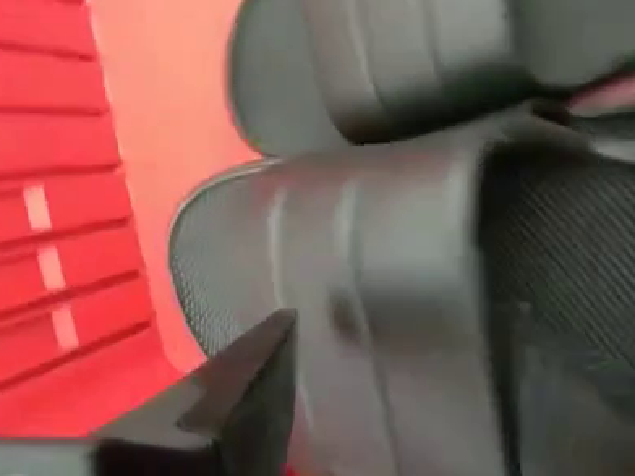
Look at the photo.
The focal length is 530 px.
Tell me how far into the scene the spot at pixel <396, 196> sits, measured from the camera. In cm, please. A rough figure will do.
roughly 11 centimeters
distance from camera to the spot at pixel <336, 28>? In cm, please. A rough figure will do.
roughly 17 centimeters
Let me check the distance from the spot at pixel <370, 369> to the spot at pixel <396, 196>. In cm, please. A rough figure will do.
roughly 4 centimeters
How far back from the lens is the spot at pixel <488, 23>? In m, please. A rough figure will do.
roughly 0.14 meters
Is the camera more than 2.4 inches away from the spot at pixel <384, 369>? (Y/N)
Y
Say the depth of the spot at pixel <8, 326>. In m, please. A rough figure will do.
roughly 0.25 meters
